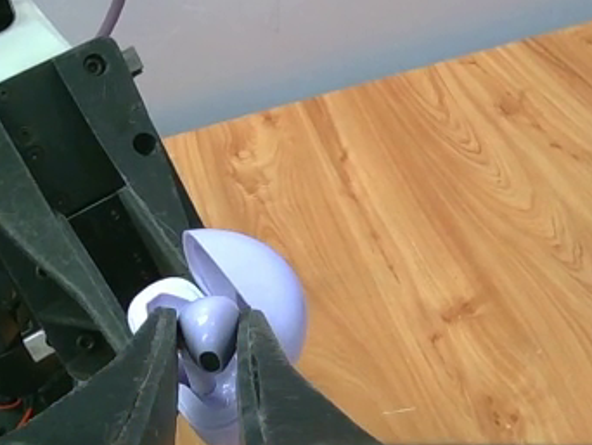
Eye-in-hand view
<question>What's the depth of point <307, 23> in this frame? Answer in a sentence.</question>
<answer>It's roughly 0.719 m from the lens.</answer>
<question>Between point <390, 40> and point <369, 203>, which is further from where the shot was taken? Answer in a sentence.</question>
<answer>Point <390, 40> lies farther out.</answer>
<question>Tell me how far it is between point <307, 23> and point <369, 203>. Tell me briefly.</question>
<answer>Best guess: 0.229 m.</answer>
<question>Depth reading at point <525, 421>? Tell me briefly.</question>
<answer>Estimated at 0.440 m.</answer>
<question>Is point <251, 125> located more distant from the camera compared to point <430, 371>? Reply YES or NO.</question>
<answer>YES.</answer>
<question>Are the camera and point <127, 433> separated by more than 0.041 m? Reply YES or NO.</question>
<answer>YES.</answer>
